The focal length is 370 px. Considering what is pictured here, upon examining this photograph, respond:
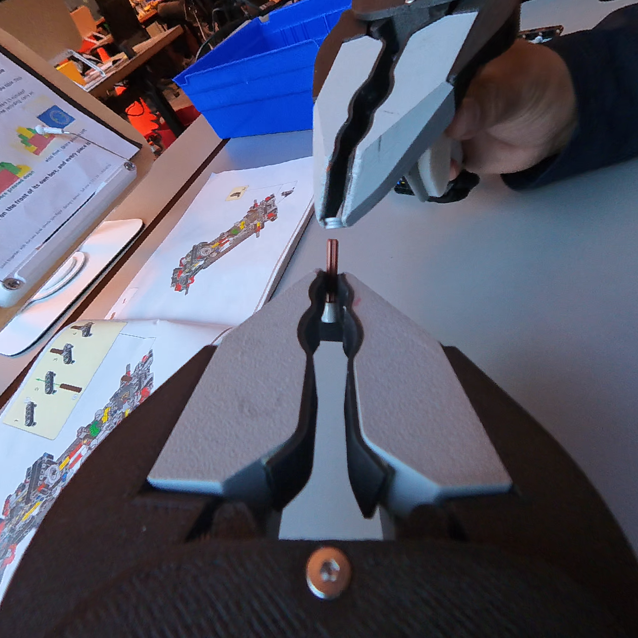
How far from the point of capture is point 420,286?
0.255m

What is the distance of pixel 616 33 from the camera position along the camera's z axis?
0.727ft

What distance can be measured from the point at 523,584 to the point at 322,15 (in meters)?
0.718

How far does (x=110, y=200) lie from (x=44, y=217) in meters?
0.067

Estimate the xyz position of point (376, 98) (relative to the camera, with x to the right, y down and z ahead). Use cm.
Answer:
(2.6, -9.9, 16.3)

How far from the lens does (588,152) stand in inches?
9.55

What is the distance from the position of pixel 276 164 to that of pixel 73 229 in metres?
0.238

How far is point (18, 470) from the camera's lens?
281mm

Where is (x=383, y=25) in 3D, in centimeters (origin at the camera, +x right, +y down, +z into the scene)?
(3.0, -13.8, 17.1)

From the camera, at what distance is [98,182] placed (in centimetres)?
42.8

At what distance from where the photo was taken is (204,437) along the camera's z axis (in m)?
0.074

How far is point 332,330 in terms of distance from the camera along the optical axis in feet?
0.469

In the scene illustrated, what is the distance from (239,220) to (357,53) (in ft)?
0.876

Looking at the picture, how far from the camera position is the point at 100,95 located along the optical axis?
1.628 m

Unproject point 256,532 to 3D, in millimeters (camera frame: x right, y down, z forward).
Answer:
(-10, 33, 59)

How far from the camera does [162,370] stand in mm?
273

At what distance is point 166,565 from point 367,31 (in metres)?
0.215

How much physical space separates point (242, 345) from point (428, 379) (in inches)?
1.84

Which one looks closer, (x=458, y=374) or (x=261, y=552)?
(x=261, y=552)

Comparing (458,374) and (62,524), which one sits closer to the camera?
(62,524)
